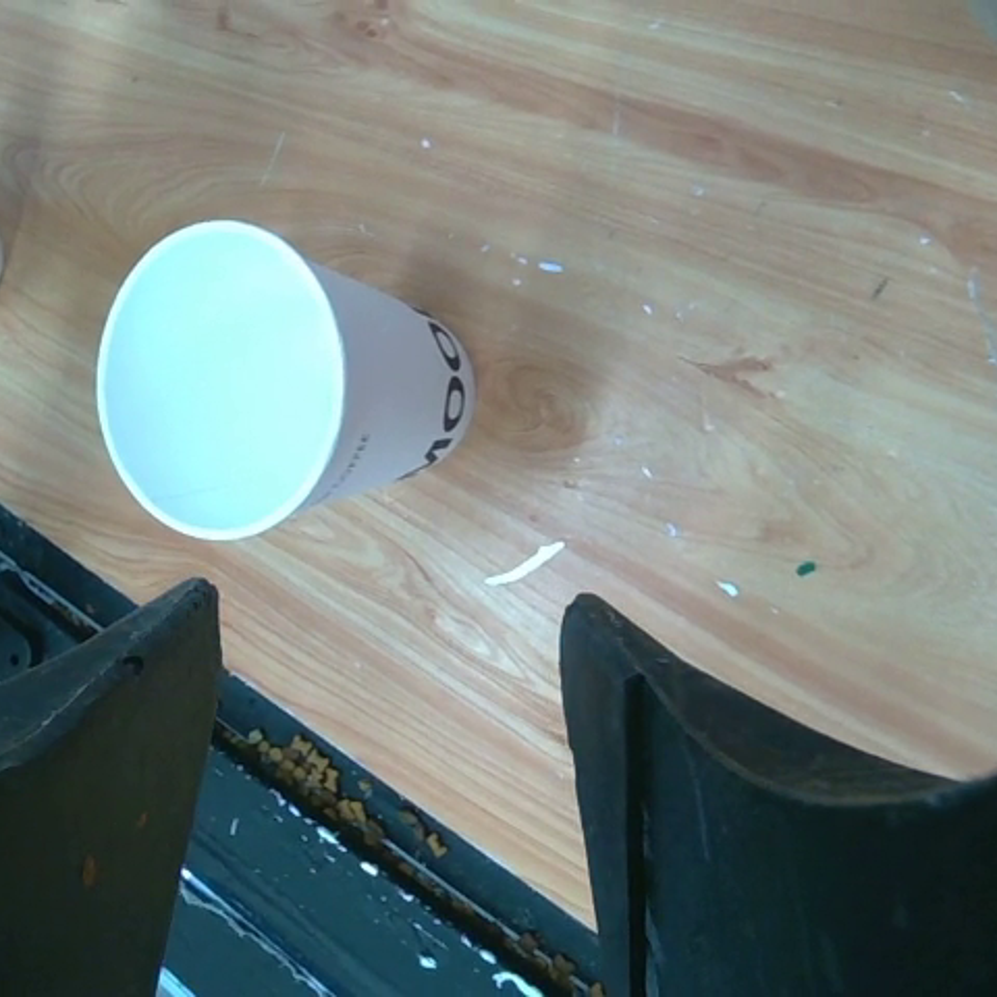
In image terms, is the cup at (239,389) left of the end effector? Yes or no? Yes
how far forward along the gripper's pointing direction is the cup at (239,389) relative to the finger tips 12.7 cm or so.
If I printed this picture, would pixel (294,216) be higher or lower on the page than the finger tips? In the picture, pixel (294,216) appears higher than the finger tips.
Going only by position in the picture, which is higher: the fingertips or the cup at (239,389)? In the picture, the cup at (239,389) appears higher than the fingertips.
